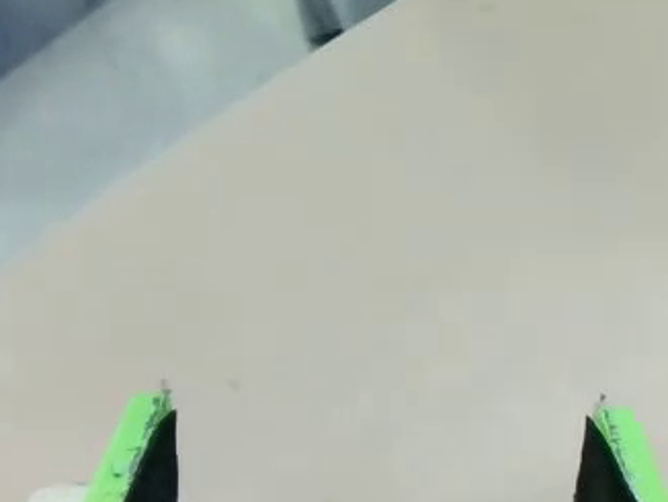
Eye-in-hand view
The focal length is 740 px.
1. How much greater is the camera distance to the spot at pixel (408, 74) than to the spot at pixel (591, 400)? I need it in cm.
10.8
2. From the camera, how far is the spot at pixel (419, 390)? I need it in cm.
42.8
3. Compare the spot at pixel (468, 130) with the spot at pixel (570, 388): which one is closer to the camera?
spot at pixel (570, 388)
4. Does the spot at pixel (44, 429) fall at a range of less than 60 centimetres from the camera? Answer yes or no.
Yes
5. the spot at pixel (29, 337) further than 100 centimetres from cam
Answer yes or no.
No
